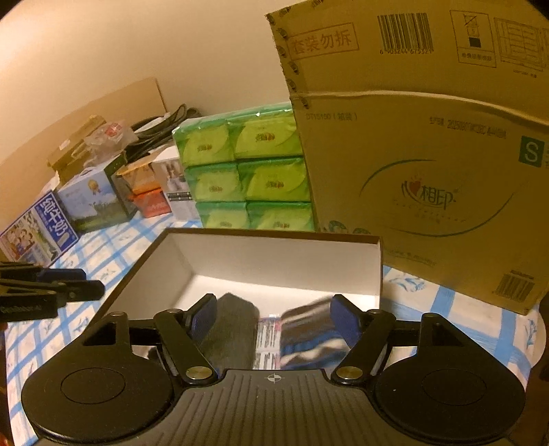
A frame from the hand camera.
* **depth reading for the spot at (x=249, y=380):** 5.5 cm
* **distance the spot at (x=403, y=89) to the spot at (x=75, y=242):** 104.9 cm
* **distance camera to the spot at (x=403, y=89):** 21.2 cm
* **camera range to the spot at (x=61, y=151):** 102.5 cm
